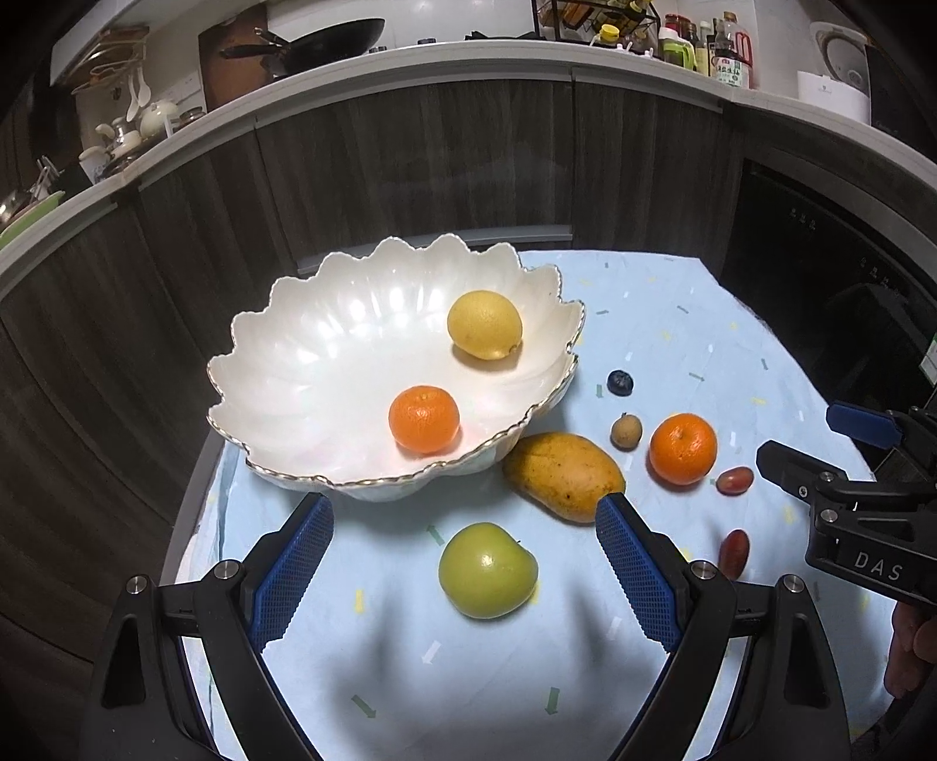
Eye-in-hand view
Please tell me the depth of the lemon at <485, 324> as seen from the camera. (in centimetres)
The lemon at <485, 324> sits about 26.4 cm away.
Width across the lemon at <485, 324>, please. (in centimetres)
That'd be about 5.8 cm.
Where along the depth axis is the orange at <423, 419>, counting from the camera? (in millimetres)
Its depth is about 214 mm.
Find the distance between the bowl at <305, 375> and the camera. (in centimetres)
That's 29.7 cm.
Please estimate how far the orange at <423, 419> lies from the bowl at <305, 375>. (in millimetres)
They're about 146 mm apart.
